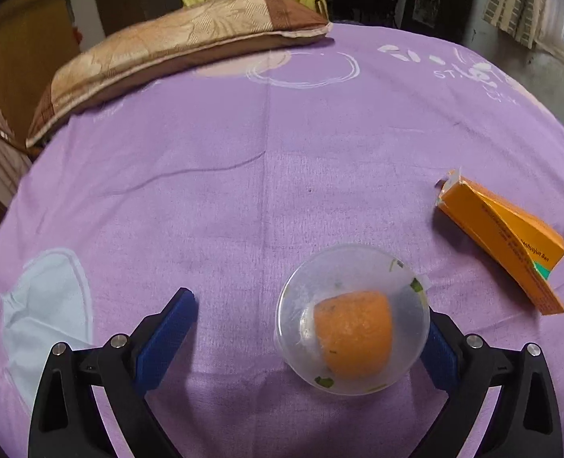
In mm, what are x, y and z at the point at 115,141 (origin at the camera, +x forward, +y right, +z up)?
(212, -185, 93)

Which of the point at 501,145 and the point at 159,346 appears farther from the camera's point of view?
the point at 501,145

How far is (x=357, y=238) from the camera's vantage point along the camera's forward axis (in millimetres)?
128

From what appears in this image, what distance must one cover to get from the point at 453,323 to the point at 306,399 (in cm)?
6.8

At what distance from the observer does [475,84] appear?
0.25 meters

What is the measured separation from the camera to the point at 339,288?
0.08 m

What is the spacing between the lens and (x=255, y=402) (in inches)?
3.43

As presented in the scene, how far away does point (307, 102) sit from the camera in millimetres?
209

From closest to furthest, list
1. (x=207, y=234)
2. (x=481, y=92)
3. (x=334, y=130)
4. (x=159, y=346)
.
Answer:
(x=159, y=346)
(x=207, y=234)
(x=334, y=130)
(x=481, y=92)

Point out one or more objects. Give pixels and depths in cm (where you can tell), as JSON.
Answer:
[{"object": "crumpled orange carton", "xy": [503, 240], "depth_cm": 8.3}, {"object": "clear plastic cup", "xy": [353, 320]}, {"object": "purple tablecloth", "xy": [255, 188], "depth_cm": 15.3}]

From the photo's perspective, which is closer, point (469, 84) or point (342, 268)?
point (342, 268)

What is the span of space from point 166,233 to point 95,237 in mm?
67

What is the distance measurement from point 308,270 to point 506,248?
102mm

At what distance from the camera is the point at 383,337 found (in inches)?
2.77

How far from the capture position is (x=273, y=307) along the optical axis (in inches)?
4.40

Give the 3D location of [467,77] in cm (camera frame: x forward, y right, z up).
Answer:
(26.3, 30.9, 25.3)

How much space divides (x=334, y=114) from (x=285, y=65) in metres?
0.15

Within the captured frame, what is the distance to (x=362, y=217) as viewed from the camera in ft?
0.44
